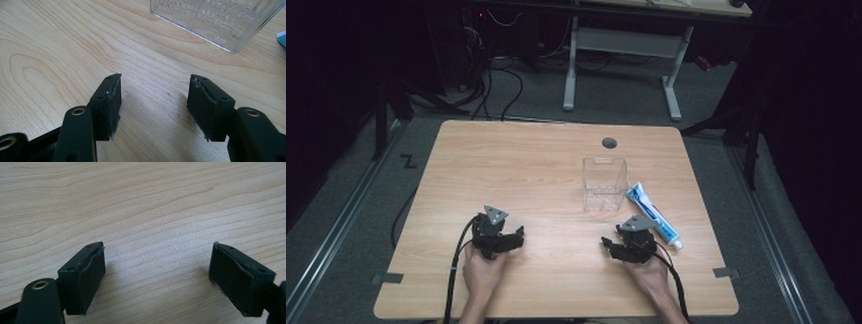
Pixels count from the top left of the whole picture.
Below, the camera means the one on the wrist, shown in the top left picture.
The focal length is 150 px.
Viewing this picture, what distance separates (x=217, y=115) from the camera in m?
0.07

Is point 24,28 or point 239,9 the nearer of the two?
point 239,9

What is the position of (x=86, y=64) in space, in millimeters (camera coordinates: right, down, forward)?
(-49, -14, 125)

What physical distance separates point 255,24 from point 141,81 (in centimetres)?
9.2

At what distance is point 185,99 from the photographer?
0.11m

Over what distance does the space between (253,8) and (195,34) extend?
5.0 centimetres

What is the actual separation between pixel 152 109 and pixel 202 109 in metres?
0.04

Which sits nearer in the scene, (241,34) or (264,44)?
(241,34)

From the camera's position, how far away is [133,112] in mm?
104

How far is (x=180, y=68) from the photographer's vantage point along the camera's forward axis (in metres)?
0.12

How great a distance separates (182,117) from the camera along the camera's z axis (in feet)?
0.34

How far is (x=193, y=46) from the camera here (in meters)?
0.14

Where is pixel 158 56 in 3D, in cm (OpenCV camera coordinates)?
(1.4, -2.2, 12.9)

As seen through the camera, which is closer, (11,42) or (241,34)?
(241,34)

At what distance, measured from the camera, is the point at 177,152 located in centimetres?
9.2

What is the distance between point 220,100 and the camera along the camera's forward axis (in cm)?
6.6
